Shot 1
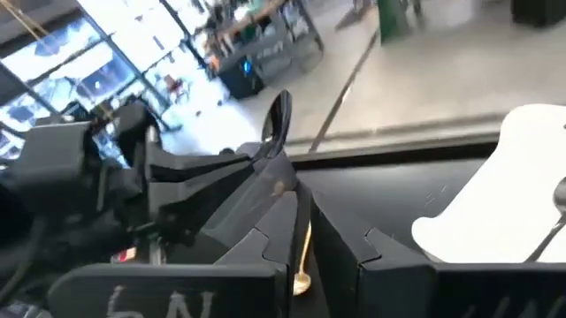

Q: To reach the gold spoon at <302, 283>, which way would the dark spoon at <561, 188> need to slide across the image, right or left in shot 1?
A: Left.
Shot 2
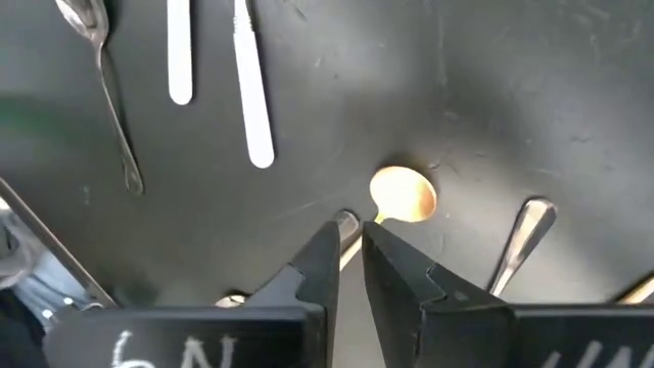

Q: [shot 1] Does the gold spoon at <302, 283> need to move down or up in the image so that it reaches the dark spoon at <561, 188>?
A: Up.
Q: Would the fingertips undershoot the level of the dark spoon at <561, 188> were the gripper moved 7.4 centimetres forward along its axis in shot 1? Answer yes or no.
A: Yes.
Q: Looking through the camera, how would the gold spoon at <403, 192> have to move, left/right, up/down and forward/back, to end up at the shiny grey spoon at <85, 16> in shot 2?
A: 20.5 centimetres left; 11.6 centimetres up; 2.8 centimetres forward.
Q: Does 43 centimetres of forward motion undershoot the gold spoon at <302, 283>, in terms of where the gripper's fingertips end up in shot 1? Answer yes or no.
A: No.
